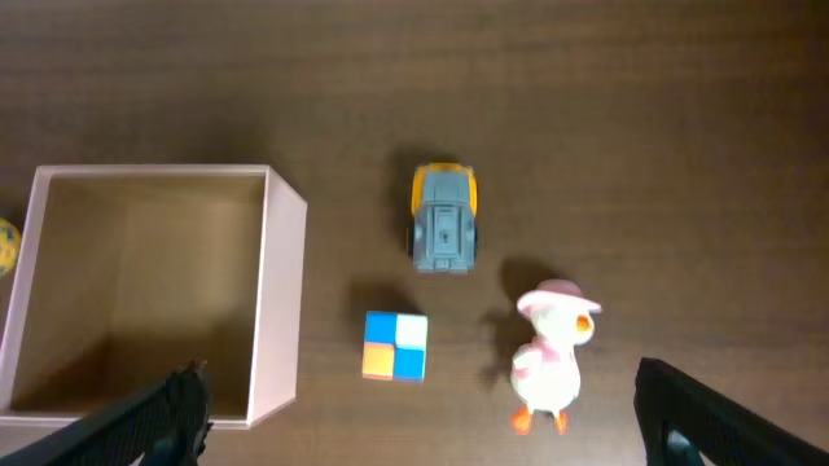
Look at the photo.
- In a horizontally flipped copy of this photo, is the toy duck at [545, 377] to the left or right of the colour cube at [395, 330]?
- Left
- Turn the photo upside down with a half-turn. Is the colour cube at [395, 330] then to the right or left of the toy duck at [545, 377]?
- Right
